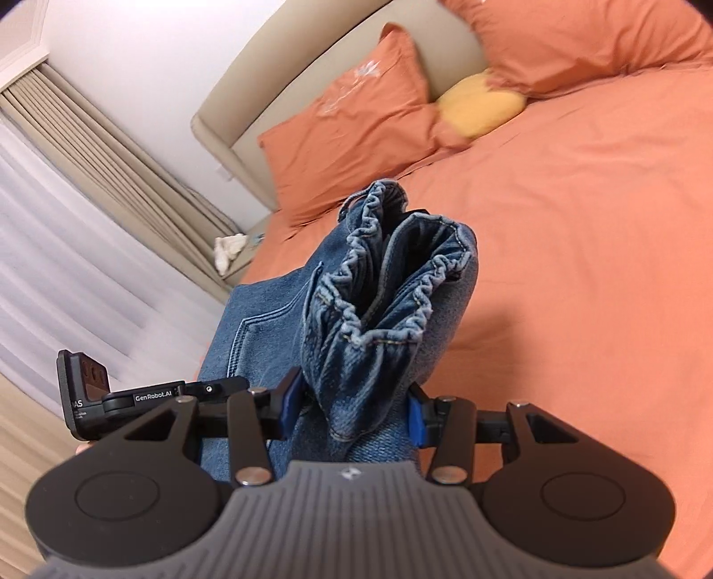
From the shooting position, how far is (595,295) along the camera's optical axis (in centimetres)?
32.6

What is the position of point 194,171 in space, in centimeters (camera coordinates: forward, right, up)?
(156.7, -85.8, 67.5)

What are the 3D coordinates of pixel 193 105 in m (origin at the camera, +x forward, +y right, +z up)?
(1.209, -0.729, 0.869)

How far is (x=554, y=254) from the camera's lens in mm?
400

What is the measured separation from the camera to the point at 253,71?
3.130ft

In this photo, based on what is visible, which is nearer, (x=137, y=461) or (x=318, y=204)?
(x=137, y=461)

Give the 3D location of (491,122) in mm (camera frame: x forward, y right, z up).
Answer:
(666, 335, 415)

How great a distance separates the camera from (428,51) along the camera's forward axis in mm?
753

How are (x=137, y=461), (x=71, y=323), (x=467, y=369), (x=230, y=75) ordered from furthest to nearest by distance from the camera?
(x=71, y=323), (x=230, y=75), (x=467, y=369), (x=137, y=461)

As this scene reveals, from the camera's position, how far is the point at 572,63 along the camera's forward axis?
0.485m

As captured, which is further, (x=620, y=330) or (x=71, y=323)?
(x=71, y=323)

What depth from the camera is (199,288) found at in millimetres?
1726

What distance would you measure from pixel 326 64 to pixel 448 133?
1.660 feet

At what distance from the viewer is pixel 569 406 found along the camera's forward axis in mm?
285

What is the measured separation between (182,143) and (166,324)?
96.1 cm

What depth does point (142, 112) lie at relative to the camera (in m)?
1.259

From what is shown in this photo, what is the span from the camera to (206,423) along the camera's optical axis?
81 mm

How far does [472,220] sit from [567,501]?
573 millimetres

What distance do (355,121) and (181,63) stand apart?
3.064 ft

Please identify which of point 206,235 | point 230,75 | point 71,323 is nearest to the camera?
point 230,75

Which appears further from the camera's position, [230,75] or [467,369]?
[230,75]

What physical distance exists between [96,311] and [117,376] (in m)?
0.352

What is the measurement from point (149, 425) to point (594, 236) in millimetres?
500
